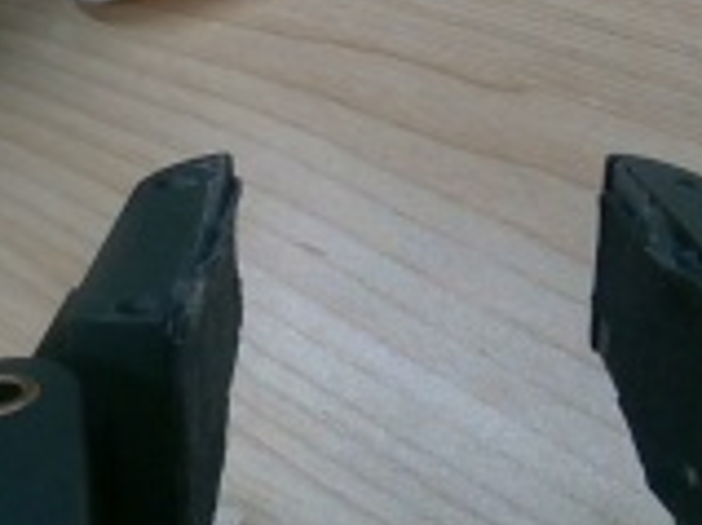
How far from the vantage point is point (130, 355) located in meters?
0.073

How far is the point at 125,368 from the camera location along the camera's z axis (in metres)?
0.074

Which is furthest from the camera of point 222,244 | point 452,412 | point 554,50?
point 554,50

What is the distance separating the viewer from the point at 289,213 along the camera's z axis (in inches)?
7.06

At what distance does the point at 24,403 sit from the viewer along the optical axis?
70mm

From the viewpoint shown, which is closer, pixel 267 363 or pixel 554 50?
pixel 267 363

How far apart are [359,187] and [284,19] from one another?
0.163 ft

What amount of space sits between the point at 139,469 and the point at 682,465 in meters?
0.045

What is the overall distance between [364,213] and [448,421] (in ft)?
0.139

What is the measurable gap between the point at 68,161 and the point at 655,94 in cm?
11.7

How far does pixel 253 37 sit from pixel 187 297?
0.139 m

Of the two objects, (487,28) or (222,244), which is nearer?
(222,244)

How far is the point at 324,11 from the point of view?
205 mm

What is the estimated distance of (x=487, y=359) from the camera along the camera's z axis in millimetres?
157

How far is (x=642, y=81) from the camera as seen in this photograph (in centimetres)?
17.8

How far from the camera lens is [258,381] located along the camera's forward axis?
163 mm

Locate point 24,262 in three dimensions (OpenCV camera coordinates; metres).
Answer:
(-0.064, 0.000, 0.187)

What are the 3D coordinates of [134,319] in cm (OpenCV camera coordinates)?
(-1.6, 0.4, 7.3)

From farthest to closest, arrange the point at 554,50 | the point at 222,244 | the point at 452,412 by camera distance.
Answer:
the point at 554,50 > the point at 452,412 > the point at 222,244

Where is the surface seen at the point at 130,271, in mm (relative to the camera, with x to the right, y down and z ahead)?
(-18, 1, 80)

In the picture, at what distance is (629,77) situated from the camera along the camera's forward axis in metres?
0.179

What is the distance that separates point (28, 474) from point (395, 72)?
0.142 metres
